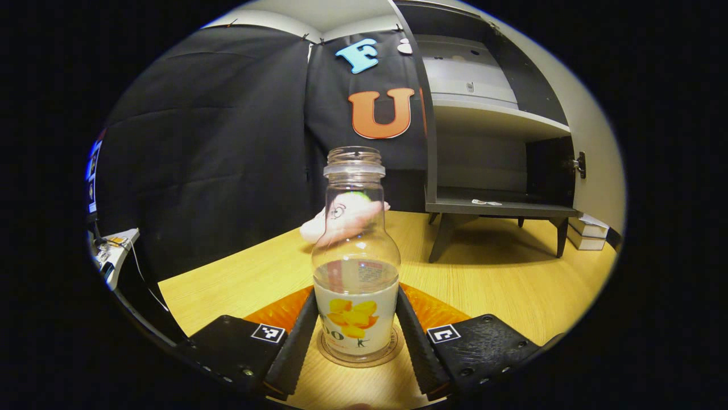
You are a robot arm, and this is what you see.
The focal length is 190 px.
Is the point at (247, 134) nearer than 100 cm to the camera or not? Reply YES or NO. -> YES
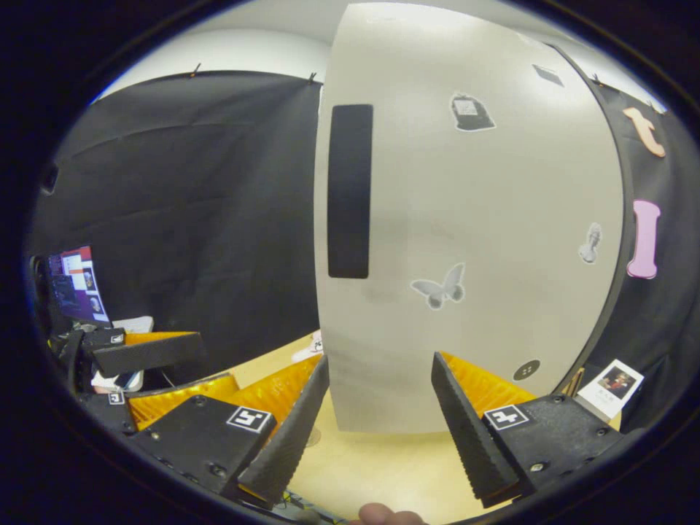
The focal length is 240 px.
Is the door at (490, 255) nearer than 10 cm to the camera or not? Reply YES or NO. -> NO
